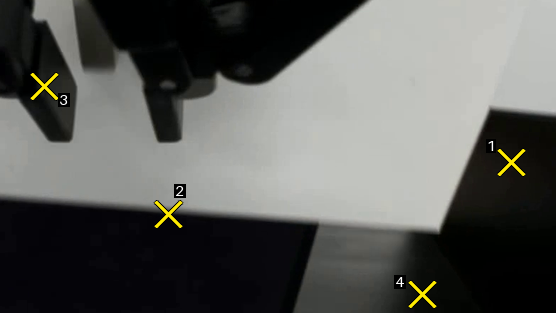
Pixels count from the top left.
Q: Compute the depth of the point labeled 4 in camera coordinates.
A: 81.6 centimeters
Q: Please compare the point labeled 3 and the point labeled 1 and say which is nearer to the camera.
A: the point labeled 3
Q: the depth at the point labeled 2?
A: 43.5 centimeters
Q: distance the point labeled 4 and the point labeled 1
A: 22.8 centimeters
